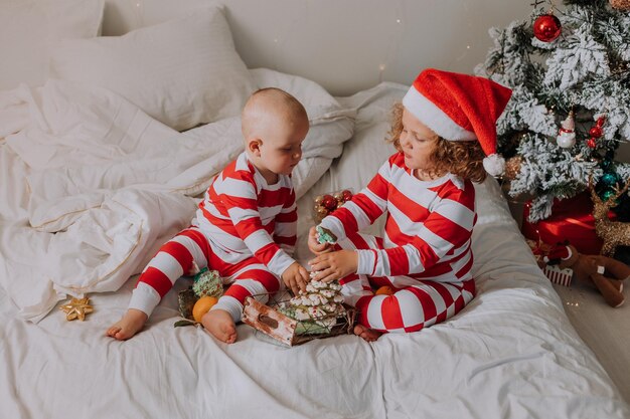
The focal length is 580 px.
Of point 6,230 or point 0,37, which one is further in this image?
point 0,37

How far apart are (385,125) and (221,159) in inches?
25.2

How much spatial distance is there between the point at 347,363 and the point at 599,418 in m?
0.48

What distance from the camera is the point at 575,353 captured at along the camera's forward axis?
4.03ft

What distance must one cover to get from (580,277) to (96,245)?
4.87 ft

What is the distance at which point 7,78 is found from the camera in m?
2.06

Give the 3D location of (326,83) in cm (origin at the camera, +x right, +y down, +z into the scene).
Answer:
(5, -52, 241)

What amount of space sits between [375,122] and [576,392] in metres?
1.23

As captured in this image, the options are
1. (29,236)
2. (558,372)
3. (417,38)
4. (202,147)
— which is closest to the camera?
(558,372)

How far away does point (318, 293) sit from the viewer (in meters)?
1.27

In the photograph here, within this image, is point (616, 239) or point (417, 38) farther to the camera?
point (417, 38)

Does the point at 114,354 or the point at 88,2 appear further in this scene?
the point at 88,2

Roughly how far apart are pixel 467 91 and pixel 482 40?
4.07 ft

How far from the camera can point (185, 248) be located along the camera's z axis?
1.44 metres

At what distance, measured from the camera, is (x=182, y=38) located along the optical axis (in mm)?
2078

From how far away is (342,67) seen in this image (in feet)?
7.82

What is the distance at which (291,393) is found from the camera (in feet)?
3.72

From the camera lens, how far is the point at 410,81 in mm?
2439

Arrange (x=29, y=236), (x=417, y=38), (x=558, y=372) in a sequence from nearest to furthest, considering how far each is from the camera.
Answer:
(x=558, y=372)
(x=29, y=236)
(x=417, y=38)

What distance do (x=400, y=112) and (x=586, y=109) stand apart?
73 centimetres

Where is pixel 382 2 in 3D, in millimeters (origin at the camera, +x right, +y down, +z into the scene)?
(264, -807, 2252)

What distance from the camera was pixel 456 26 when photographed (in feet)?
7.56

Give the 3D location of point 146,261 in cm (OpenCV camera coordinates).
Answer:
(-43, 13, 148)
